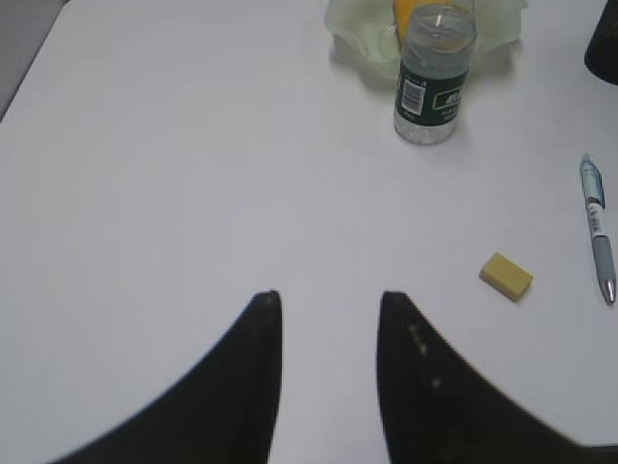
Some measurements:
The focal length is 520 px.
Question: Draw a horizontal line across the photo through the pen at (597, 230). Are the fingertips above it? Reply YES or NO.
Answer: NO

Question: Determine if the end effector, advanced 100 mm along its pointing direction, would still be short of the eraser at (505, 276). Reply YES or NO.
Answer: YES

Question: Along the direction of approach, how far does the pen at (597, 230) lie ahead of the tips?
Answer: 276 mm

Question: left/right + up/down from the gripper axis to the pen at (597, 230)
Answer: right by 214 mm, then down by 101 mm

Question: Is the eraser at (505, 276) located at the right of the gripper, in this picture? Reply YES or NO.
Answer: YES

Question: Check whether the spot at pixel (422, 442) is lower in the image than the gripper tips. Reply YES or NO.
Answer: YES

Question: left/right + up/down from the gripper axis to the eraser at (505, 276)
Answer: right by 134 mm, then down by 121 mm

